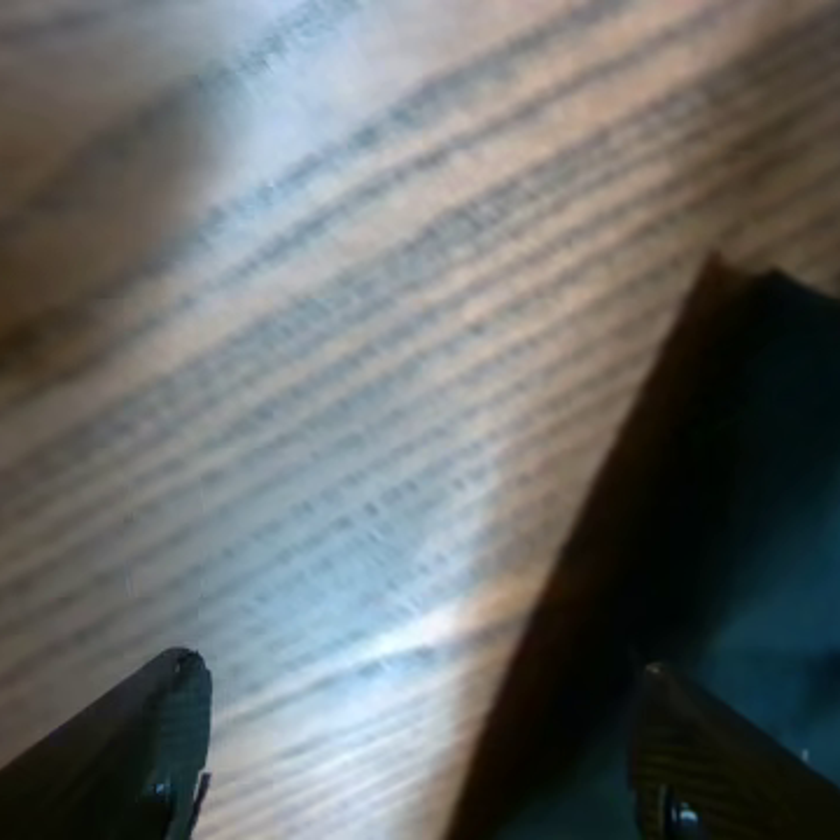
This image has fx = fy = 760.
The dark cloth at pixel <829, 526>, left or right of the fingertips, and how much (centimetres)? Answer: right 7.7
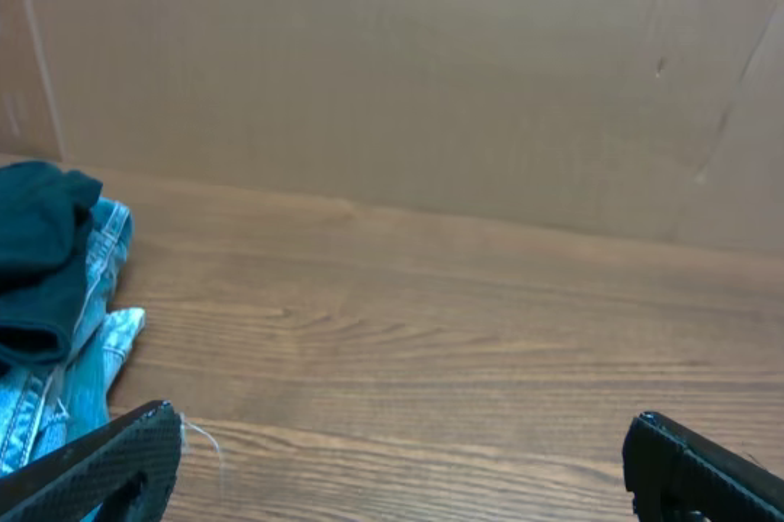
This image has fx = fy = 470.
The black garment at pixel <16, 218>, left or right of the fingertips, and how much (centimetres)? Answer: left 23.4
